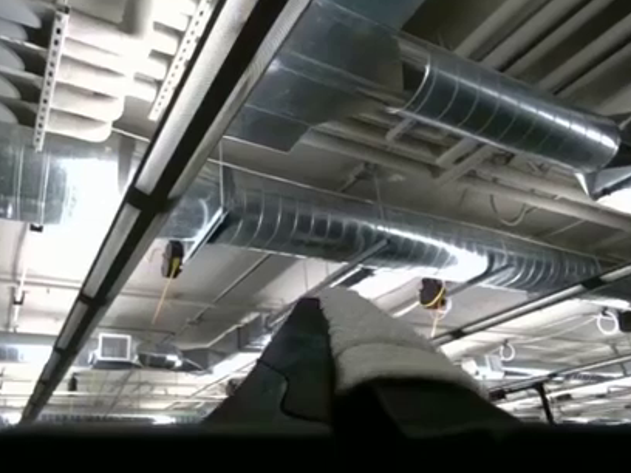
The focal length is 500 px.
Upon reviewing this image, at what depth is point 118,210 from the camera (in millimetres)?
2167

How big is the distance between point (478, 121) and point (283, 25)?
116.9 centimetres

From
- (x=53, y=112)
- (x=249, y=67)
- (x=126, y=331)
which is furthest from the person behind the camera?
(x=126, y=331)

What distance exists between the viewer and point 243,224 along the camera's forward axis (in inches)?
118.65

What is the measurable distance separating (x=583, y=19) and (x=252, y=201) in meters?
1.857

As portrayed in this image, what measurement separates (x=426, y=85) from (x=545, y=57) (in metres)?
0.865

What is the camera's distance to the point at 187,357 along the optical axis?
557.8 cm

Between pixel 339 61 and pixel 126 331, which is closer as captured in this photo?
pixel 339 61

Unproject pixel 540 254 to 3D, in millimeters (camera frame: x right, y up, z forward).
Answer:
(1733, -139, 4033)

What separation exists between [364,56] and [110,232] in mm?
1405

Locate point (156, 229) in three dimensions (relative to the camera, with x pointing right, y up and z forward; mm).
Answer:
(-724, 31, 2211)

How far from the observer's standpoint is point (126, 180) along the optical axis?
8.090ft

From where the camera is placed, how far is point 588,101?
2.869 metres

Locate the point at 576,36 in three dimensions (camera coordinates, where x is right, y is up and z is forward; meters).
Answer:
(1.184, 0.916, 2.381)

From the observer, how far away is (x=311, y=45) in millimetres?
1709

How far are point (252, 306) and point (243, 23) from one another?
4096 mm

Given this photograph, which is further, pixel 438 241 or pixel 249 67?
pixel 438 241

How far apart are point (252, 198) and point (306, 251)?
22.06 inches

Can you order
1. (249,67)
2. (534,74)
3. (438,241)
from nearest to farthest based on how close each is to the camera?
(249,67)
(534,74)
(438,241)

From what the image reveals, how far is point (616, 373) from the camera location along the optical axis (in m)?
5.639

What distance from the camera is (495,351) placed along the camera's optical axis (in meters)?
5.777

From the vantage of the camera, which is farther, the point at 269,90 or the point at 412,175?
the point at 412,175

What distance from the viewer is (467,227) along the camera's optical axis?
12.414ft
